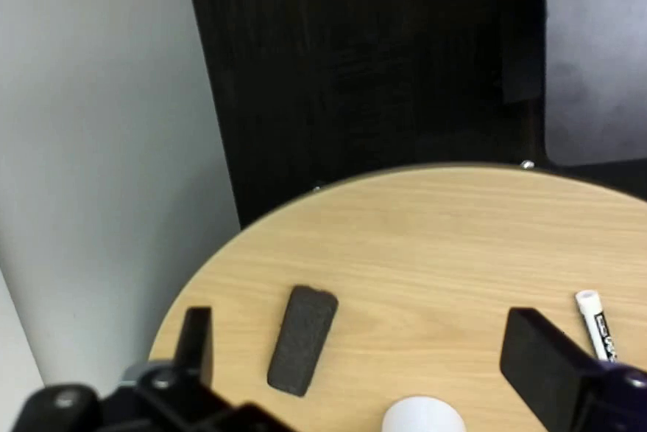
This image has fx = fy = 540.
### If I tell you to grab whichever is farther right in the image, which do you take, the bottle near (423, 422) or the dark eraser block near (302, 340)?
the bottle

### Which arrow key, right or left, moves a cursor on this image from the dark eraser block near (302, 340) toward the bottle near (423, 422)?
right

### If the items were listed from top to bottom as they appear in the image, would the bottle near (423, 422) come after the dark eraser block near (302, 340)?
yes

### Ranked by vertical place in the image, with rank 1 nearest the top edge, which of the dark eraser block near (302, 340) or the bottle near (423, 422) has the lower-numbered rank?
the dark eraser block

